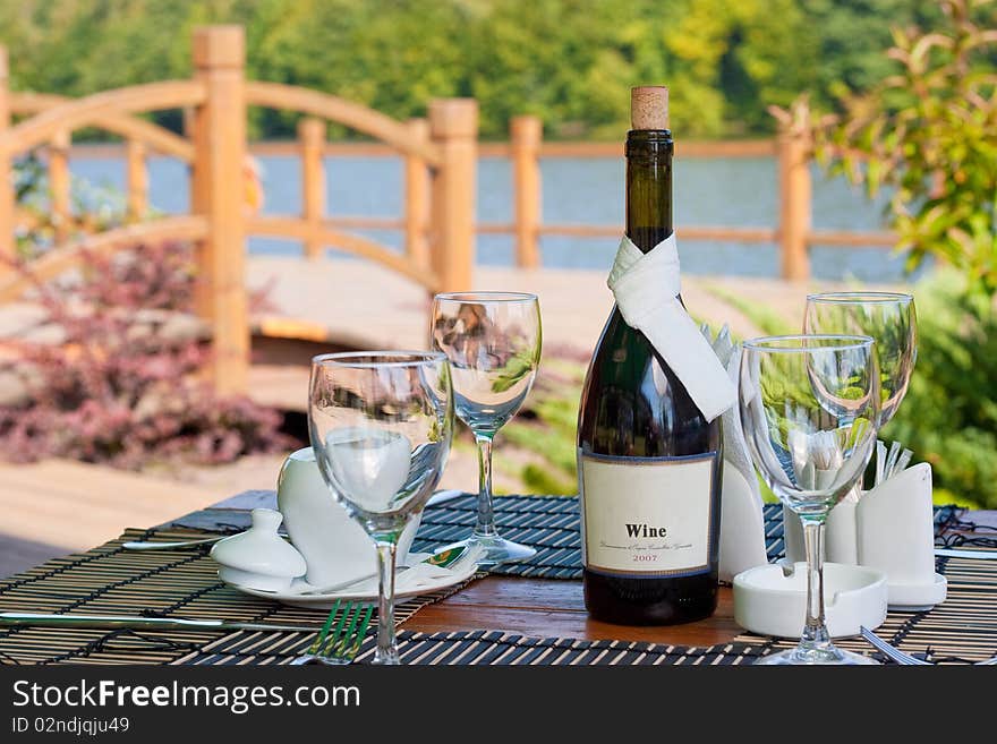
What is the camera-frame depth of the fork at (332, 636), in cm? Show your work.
Edges: (291, 663), (373, 605)
Actual size across the line of sight ≈ 5.4 cm
Size in pixels = √((373 − 291)² + (663 − 605)²) = 100 px
Focal length ≈ 2840 px
Distance from the camera = focal length × actual size ÷ size in pixels = 2840 × 5.4 ÷ 100 = 153.4 cm
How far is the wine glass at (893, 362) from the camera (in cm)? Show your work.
Edges: (879, 291), (880, 427)
Actual size across the line of sight ≈ 7.8 cm
Size in pixels = √((880 − 879)² + (427 − 291)²) = 136 px
Distance from the camera = focal length × actual size ÷ size in pixels = 2840 × 7.8 ÷ 136 = 162.9 cm
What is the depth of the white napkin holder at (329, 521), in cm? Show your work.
Edges: (281, 514), (420, 514)
Actual size across the line of sight ≈ 7.8 cm
Size in pixels = 420 − 281 = 139 px
Distance from the camera = focal length × actual size ÷ size in pixels = 2840 × 7.8 ÷ 139 = 159.4 cm
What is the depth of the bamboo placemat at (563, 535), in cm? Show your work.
Edges: (418, 533), (783, 545)
Actual size across the line of sight ≈ 23.4 cm
Size in pixels = √((783 − 418)² + (545 − 533)²) = 365 px
Distance from the camera = focal length × actual size ÷ size in pixels = 2840 × 23.4 ÷ 365 = 182.1 cm
